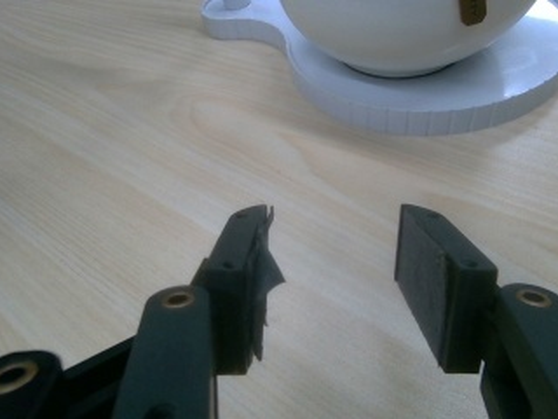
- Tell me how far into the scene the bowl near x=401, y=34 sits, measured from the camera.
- About 0.154 metres
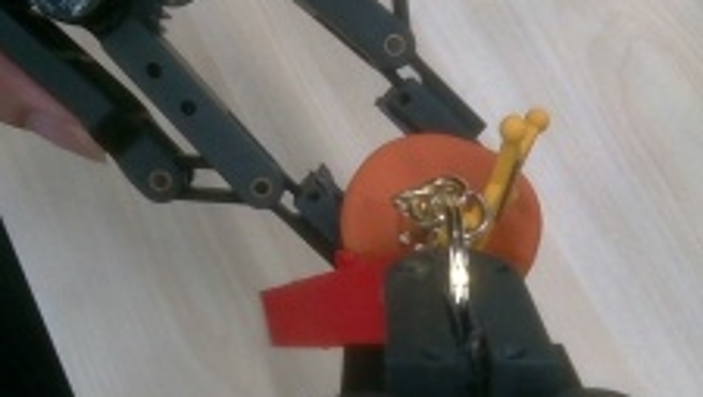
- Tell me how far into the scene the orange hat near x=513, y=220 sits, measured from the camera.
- About 0.137 metres
